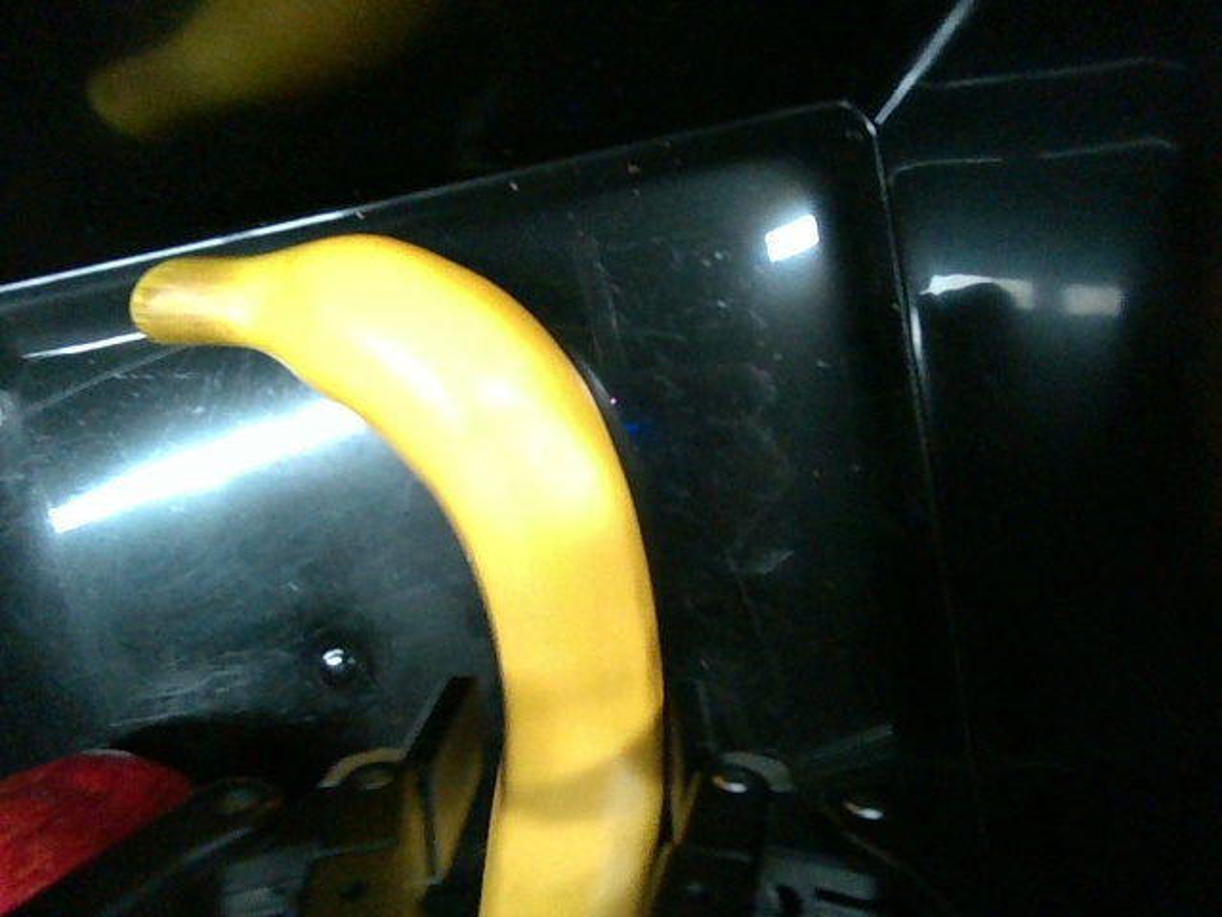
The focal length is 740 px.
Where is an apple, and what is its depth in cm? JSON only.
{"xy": [77, 824], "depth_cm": 14.7}
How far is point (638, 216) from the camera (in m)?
0.17
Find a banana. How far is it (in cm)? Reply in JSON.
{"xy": [518, 478], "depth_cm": 12.8}
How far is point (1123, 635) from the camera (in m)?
0.12
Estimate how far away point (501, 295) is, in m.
0.14
